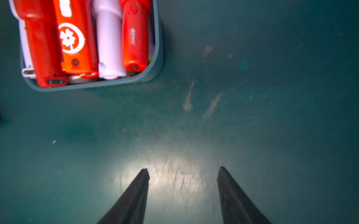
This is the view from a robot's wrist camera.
Q: What planar move lines the claw up with the white emblem near (x=71, y=38), no forward motion? Answer in a sentence.
A: Centering the claw on the white emblem near (x=71, y=38) means moving it 14.0 centimetres to the left and 9.0 centimetres up.
Q: Tell me how much farther the gripper must advance to line up with the white emblem near (x=71, y=38). Answer in a sentence.
A: In the pointing direction, the distance still to close between the jaws and the white emblem near (x=71, y=38) is 11.3 centimetres.
